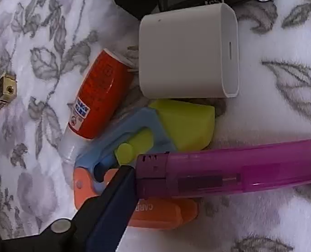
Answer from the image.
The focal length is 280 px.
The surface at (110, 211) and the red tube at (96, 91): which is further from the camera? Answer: It would be the red tube at (96, 91).
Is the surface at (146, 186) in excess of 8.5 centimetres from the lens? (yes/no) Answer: Yes
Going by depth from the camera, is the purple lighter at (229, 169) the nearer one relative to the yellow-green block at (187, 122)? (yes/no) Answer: Yes
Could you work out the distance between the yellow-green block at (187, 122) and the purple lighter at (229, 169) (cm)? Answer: approx 3.3 centimetres
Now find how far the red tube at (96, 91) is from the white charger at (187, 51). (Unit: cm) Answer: Looks like 6.6 centimetres.
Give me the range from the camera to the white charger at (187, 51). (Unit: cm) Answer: Around 11.8 centimetres.
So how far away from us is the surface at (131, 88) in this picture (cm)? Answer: I'd estimate 16.9 centimetres.
